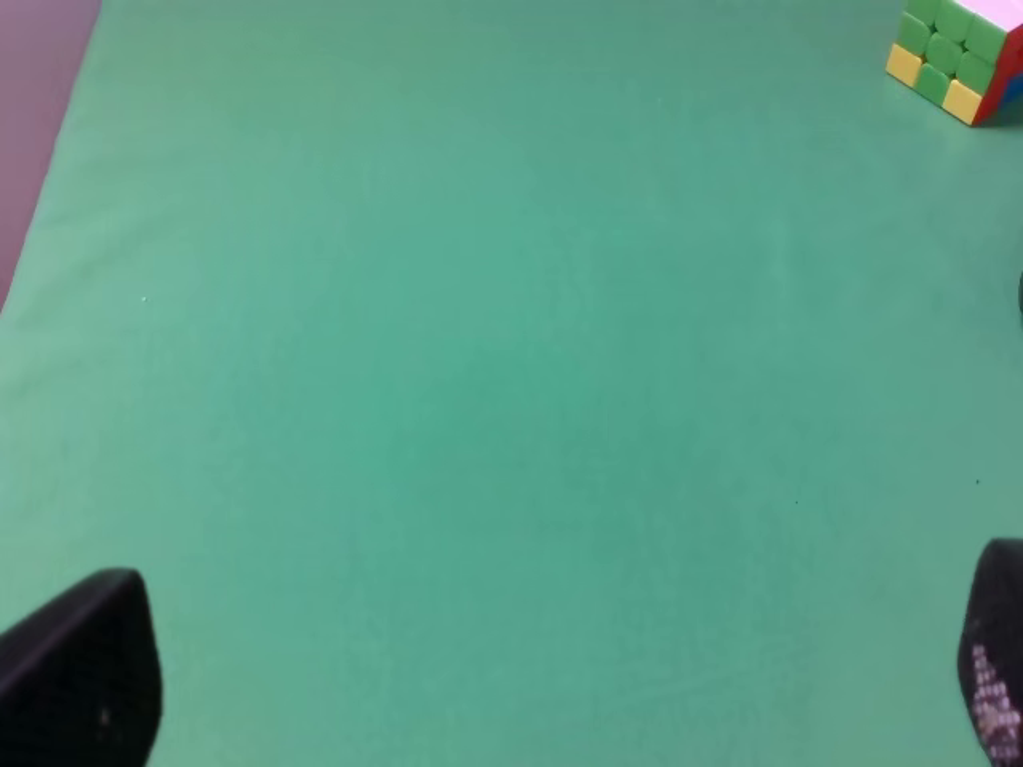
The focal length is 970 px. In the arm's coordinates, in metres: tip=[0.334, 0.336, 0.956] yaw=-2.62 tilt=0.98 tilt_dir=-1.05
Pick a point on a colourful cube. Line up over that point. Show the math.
Colourful cube: at (956, 51)
Where the gripper would land: below the image
Offset right in the image: about 0.200 m
Offset up in the image: about 0.332 m
Image right, in the arm's axes = (cos(yaw), sin(yaw)) = (cos(-2.62), sin(-2.62)) = (-0.867, -0.498)
Image up, in the arm's axes = (-sin(yaw), cos(yaw)) = (0.498, -0.867)
Move = offset right * image right + offset up * image up = 0.200 * (-0.867, -0.498) + 0.332 * (0.498, -0.867) = (-0.008, -0.387) m
New position = tip + move = (0.334, 0.336) + (-0.008, -0.387) = (0.326, -0.051) m
Distance to move = sqrt((-0.008)^2 + (-0.387)^2) = 0.387 m
Lined up to begin with (within 0.02 m)? 0.387 >= 0.02, so no
